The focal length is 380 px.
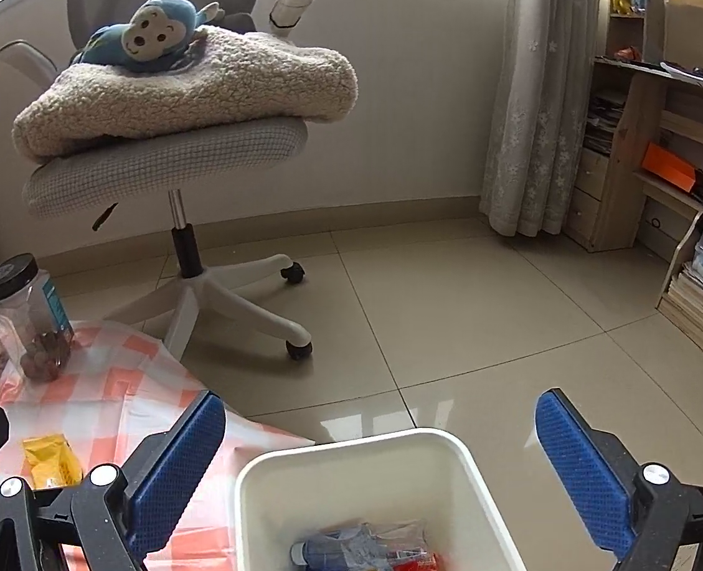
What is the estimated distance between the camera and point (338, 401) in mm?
730

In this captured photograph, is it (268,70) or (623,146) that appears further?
(623,146)

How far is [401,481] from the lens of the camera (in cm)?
37.8

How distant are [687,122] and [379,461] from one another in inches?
57.07

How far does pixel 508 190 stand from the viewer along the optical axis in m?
1.154

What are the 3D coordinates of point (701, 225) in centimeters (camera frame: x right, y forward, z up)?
(100.1, 75.1, 18.1)

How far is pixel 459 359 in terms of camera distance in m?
0.816

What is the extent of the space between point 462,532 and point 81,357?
0.544 meters

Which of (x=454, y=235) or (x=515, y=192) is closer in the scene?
(x=515, y=192)

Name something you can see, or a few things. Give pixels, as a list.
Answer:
- clear bottle (363, 545)

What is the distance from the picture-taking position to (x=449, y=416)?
2.255ft

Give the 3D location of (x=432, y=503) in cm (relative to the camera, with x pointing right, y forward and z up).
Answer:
(8.9, 38.5, -25.2)

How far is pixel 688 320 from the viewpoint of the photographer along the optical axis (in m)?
0.796

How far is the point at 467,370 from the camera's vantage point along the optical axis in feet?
2.584

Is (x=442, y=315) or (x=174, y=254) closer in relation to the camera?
(x=442, y=315)

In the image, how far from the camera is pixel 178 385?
0.462 m

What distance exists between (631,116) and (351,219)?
1084mm

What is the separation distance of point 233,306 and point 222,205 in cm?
58.3
